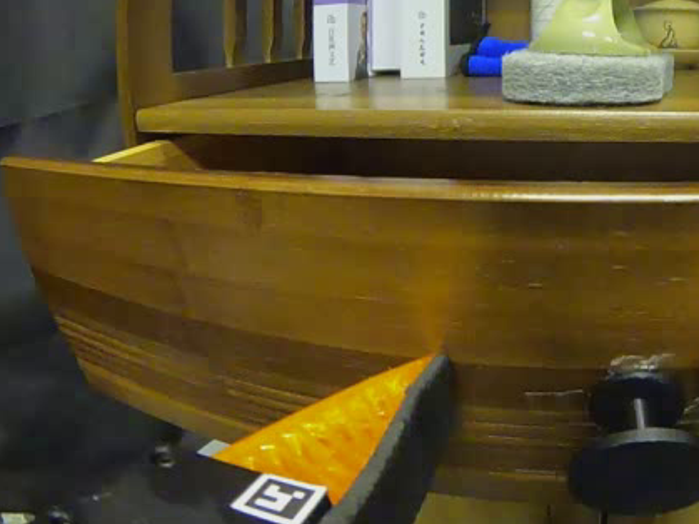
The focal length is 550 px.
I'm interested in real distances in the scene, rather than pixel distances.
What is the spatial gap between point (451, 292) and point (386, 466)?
0.202 feet

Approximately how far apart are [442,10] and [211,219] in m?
0.275

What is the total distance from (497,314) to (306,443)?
6.7 cm

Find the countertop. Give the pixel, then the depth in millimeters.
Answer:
(616, 124), 185 millimeters

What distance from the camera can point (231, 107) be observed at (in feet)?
0.930

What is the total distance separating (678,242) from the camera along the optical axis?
116 mm

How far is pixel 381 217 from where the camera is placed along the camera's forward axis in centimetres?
14.8

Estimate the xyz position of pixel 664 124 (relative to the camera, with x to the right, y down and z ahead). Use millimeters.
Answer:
(120, -60, 178)

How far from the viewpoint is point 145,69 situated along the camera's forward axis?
0.293 meters

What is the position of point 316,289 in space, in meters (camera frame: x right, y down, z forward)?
(-0.011, 0.010, 0.170)

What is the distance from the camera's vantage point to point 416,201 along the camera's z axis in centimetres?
14.0

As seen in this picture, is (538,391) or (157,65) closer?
(538,391)

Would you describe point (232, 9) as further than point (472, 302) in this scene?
Yes

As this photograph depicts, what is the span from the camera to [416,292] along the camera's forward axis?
15.5cm

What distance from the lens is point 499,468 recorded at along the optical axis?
0.178m

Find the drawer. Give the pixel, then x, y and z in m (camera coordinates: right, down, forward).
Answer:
(599, 281), at (0.063, 0.007, 0.130)

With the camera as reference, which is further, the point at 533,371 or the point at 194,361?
the point at 194,361

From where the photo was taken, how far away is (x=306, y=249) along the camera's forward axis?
0.165m

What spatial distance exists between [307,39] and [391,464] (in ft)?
1.345
